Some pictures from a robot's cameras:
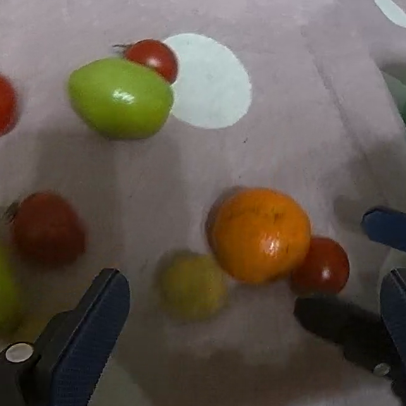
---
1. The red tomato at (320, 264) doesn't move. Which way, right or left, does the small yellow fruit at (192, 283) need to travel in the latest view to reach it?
Right.
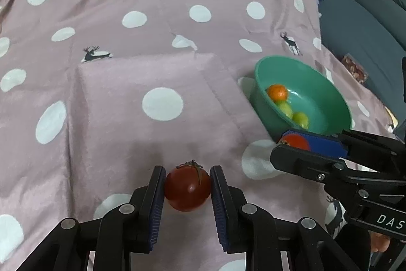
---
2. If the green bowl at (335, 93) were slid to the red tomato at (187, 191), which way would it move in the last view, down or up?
Down.
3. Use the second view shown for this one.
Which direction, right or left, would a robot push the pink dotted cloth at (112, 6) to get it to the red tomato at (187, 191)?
Right.
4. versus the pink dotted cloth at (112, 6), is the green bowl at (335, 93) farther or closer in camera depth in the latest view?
Closer.
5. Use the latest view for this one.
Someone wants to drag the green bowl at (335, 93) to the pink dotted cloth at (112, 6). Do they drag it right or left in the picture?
Left.
